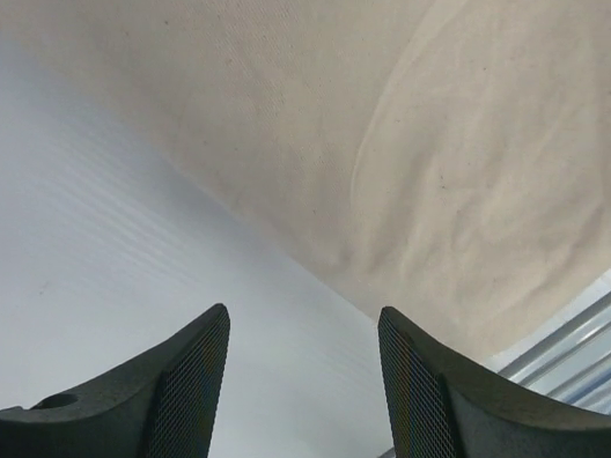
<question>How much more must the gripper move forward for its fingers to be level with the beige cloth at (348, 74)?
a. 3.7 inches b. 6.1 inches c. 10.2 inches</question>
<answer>a</answer>
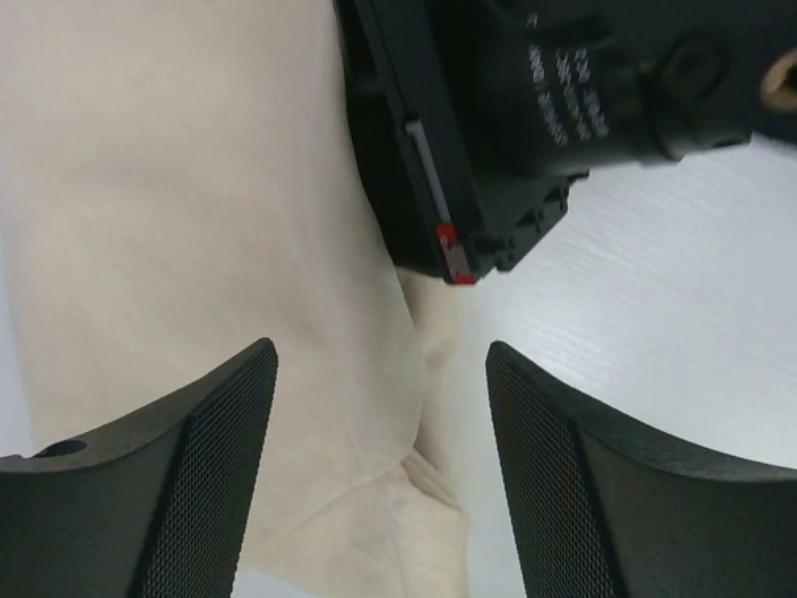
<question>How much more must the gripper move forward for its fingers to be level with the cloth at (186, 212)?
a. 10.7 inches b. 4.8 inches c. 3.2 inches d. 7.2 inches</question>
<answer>b</answer>
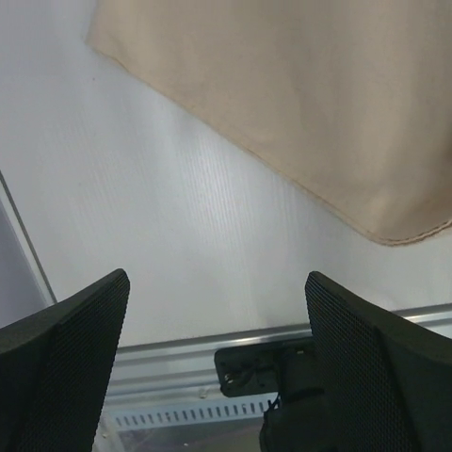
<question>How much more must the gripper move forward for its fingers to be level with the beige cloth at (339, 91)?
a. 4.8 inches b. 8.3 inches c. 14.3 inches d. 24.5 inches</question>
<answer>b</answer>
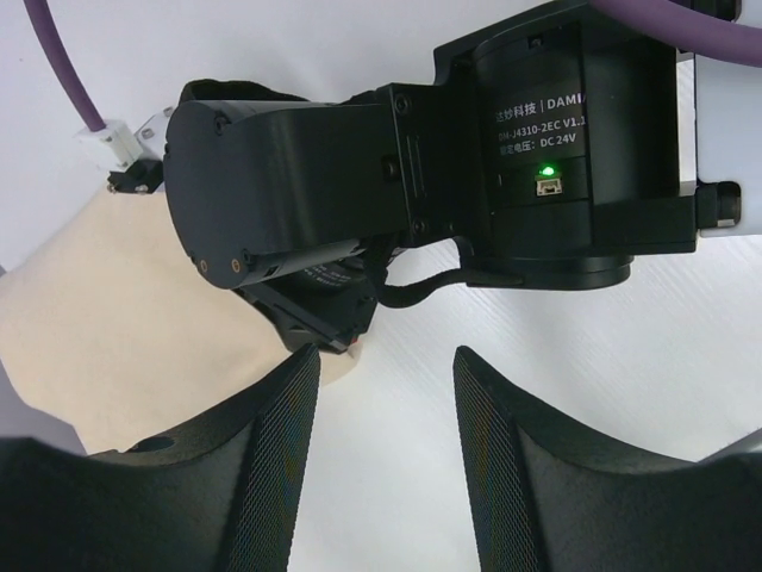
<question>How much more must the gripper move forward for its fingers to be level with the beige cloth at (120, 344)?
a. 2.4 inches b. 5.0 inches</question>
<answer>b</answer>
